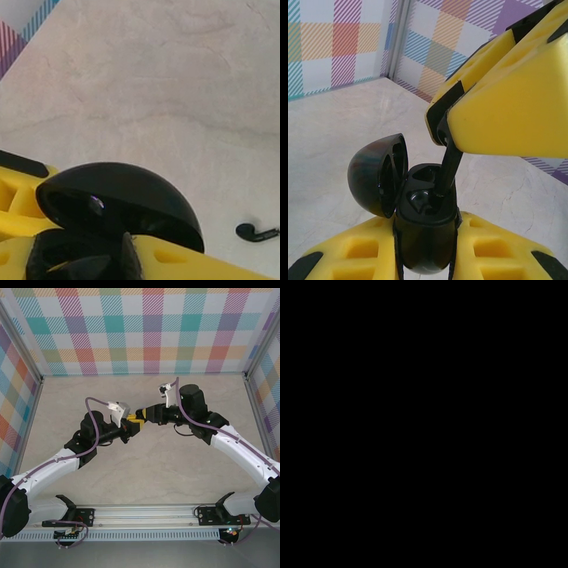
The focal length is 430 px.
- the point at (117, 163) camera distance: 11.9 cm
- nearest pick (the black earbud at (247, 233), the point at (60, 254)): the point at (60, 254)
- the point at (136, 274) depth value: 7.7 cm
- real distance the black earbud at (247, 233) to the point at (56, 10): 47.3 cm
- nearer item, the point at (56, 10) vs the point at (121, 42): the point at (121, 42)
